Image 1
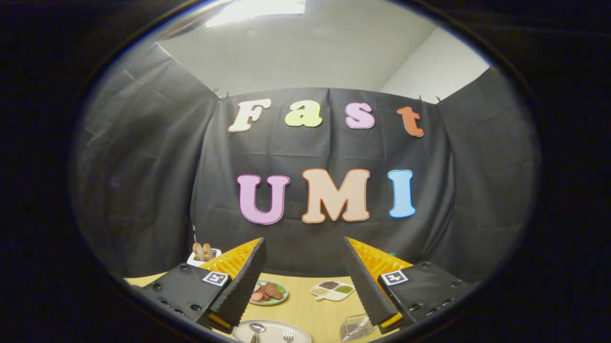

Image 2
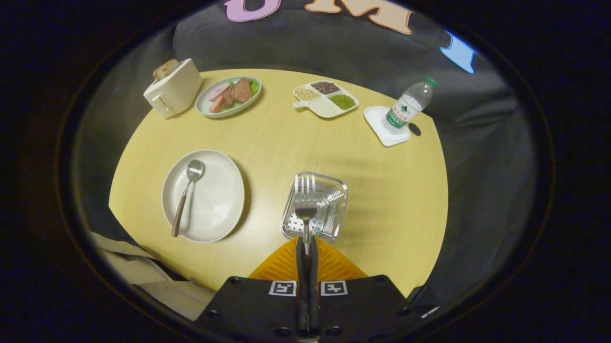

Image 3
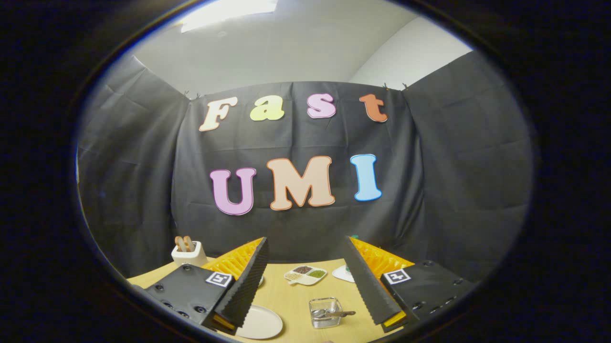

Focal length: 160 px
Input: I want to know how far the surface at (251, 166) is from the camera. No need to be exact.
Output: 35 in
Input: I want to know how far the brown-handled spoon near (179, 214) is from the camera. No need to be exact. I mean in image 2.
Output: 9 in
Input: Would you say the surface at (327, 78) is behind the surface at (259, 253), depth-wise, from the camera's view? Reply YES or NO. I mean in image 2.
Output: YES
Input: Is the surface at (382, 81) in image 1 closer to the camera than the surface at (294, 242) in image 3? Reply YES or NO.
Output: NO
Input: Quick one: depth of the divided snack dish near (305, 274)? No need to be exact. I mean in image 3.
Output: 22 in
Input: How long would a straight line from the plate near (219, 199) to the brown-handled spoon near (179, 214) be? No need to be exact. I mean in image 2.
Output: 4 in
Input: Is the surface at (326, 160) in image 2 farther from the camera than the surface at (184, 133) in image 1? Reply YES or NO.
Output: NO
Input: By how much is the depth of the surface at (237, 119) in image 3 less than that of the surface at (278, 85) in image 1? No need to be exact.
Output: 48 in
